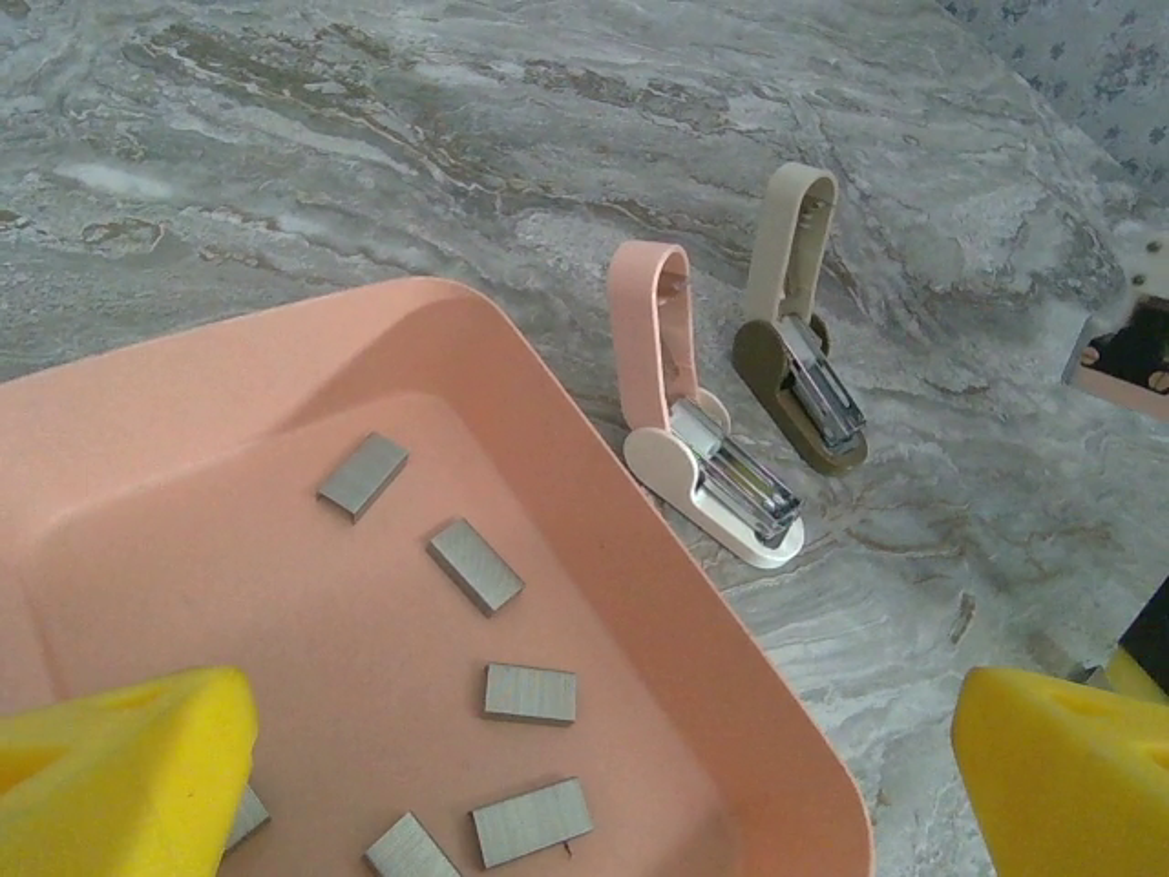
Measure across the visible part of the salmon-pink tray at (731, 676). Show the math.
True size ≈ 13.9 cm
Edge pixels: (436, 280), (436, 837)
Size in pixels = 837 - 280 = 557 px
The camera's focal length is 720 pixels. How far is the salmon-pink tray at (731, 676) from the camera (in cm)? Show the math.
Distance = focal length × true size / size in pixels = 720 × 13.9 / 557 = 18.0 cm
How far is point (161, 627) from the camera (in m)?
0.166
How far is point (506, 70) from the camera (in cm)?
34.6
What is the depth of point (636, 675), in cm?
19.6
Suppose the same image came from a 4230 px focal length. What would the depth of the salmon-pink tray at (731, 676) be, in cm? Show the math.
Distance = focal length × true size / size in pixels = 4230 × 13.9 / 557 = 105.6 cm
